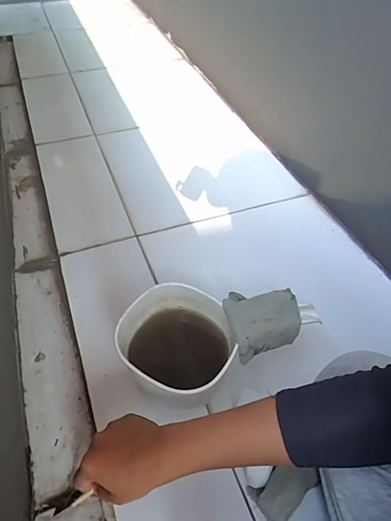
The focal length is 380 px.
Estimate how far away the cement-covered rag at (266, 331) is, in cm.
51.3
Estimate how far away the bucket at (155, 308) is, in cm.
52.5
